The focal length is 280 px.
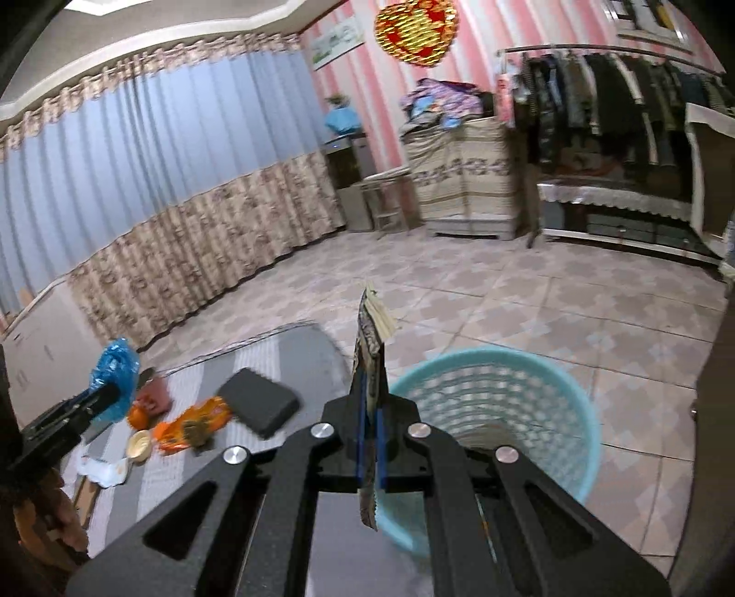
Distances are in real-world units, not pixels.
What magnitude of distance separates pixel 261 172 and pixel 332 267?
1.255m

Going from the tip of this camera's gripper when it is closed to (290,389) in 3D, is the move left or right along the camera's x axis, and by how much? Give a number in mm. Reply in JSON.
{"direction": "left", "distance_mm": 107}

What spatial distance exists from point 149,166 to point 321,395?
98.29 inches

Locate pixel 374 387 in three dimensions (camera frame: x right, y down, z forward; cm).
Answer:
(0.2, 3.0, 9.5)

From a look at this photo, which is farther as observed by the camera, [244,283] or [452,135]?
[244,283]

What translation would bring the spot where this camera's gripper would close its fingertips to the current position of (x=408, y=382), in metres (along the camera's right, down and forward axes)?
(0.045, 0.058, 0.192)

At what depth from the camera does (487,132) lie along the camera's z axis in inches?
57.50

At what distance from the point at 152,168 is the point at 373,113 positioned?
212.4 cm

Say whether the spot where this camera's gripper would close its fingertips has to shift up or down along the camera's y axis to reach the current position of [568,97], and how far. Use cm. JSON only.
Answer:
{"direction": "up", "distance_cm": 113.1}

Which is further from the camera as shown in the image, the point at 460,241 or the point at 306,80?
the point at 306,80

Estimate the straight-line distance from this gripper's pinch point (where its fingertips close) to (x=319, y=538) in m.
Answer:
0.187

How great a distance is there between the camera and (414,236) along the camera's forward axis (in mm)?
2364

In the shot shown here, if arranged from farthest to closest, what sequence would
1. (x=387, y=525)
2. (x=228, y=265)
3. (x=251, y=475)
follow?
(x=228, y=265), (x=387, y=525), (x=251, y=475)

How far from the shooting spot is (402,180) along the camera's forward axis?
2454 millimetres

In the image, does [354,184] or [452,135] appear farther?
[354,184]

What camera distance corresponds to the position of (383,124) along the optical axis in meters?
2.382

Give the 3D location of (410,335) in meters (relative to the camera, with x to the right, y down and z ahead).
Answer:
(0.181, 0.148, 1.215)

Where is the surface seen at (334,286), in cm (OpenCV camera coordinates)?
(-23.0, -10.2, 188.0)

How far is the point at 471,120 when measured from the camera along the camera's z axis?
1.484 meters

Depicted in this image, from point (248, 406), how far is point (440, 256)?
5.585 feet

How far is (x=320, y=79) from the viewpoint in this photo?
2450 millimetres

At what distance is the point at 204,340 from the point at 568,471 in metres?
2.031

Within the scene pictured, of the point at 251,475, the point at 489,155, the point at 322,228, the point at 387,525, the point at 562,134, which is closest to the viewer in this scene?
the point at 251,475

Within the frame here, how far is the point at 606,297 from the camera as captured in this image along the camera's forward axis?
99.4 centimetres

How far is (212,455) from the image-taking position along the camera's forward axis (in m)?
0.290

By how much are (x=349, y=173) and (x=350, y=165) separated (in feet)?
0.288

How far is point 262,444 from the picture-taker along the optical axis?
0.298 metres
